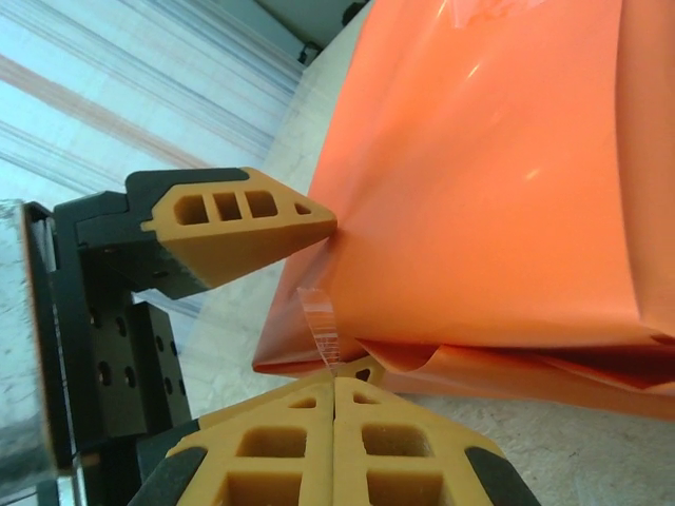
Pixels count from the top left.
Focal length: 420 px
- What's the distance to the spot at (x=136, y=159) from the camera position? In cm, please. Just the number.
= 66.5
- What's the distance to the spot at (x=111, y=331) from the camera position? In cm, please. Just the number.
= 11.9
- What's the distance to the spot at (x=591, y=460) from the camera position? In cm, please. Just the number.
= 11.8
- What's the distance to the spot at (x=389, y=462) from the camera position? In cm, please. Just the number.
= 6.1
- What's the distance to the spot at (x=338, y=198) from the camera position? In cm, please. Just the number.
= 16.7
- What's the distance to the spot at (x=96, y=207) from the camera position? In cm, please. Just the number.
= 12.3
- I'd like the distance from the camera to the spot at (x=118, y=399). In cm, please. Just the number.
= 11.1
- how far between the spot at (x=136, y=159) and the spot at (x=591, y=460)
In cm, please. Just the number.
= 70.5
